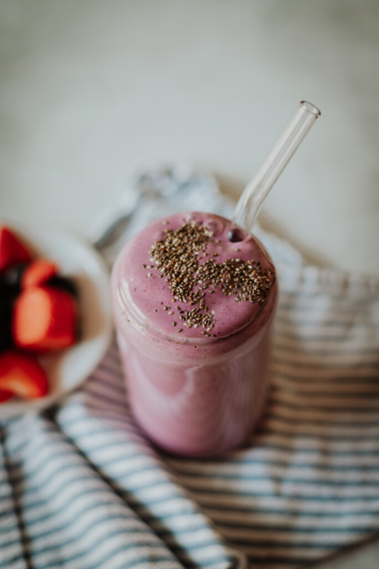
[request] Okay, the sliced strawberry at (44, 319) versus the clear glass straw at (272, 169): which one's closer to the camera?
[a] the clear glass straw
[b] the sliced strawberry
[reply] a
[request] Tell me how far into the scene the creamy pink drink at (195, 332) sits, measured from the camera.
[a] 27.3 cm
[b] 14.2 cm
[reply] a
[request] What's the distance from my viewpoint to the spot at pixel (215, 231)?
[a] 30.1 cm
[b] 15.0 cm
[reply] a
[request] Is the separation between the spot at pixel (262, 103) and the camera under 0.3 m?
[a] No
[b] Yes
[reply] a
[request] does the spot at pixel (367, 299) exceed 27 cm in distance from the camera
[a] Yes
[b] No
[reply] a
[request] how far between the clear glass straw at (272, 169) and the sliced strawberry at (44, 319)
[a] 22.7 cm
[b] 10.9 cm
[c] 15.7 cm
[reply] c
